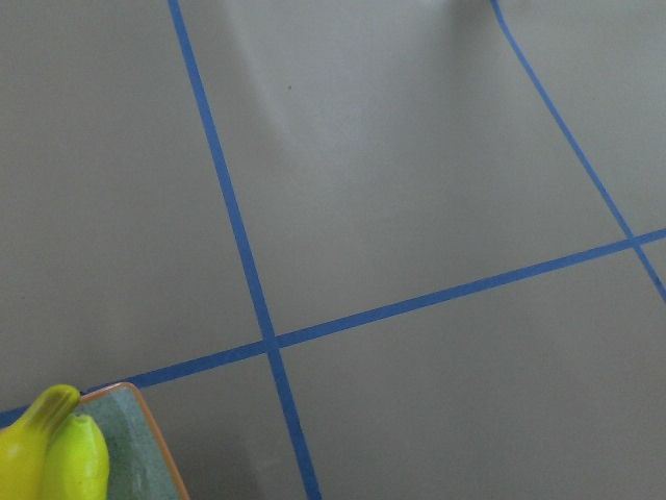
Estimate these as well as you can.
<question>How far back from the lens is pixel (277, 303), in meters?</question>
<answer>~0.397 m</answer>
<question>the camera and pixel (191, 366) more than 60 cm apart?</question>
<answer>nope</answer>
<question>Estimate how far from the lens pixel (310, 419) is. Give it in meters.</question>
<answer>~0.366 m</answer>
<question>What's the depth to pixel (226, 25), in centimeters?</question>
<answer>~50.9 cm</answer>
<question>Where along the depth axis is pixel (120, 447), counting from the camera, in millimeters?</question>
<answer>~282 mm</answer>
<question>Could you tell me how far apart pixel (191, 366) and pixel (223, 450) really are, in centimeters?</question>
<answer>~6.5 cm</answer>
